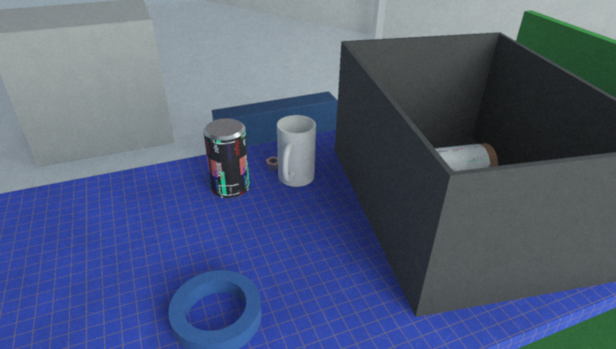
Q1. Please tell me the depth of the spot at pixel <368, 65> as seen from the camera. In cm, please. Format: JSON
A1. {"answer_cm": 78.6}

Q2. Work out how far the nut at <272, 163> is from the mug at <296, 150>. In cm, please. Format: JSON
A2. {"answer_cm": 9.1}

Q3. camera to the nut at <272, 163> distance pls
In cm, please. Format: JSON
A3. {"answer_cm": 81.8}

Q4. Which one is closer to the lens, the spot at pixel <153, 89> or the spot at pixel <213, 188>, in this image? Format: JSON
A4. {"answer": "spot at pixel <213, 188>"}

Q5. Figure out whether the can at <227, 158> or the spot at pixel <497, 223> is nearer the camera. Format: JSON
A5. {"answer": "spot at pixel <497, 223>"}

Q6. how far is the spot at pixel <368, 65> from the can at <227, 158> in real life
In cm, please. Format: JSON
A6. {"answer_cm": 29.9}

